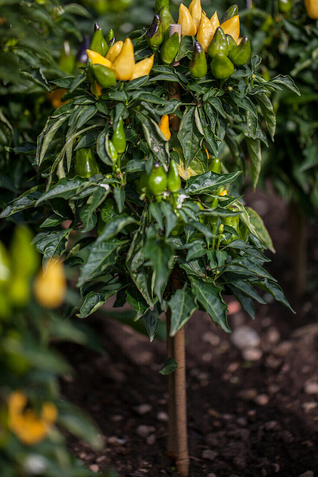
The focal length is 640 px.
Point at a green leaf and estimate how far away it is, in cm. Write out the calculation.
Pixel: (210, 301)
Edges: (192, 276), (230, 331)
Apparent size = √((230 − 192)² + (331 − 276)²) = 67 px
Real size ≈ 5.2 cm
Depth = focal length × real size ÷ apparent size = 640 × 5.2 ÷ 67 = 49.7 cm
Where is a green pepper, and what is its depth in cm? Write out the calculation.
Pixel: (198, 62)
Edges: (198, 41), (198, 79)
Apparent size = 79 − 41 = 38 px
Real size ≈ 3.0 cm
Depth = focal length × real size ÷ apparent size = 640 × 3.0 ÷ 38 = 50.5 cm
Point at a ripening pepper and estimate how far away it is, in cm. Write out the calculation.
Pixel: (50, 285)
Edges: (46, 308), (56, 259)
Apparent size = √((56 − 46)² + (308 − 259)²) = 50 px
Real size ≈ 3.0 cm
Depth = focal length × real size ÷ apparent size = 640 × 3.0 ÷ 50 = 38.4 cm
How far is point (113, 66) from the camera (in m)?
0.497
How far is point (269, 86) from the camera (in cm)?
53.4
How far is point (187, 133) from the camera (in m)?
0.525
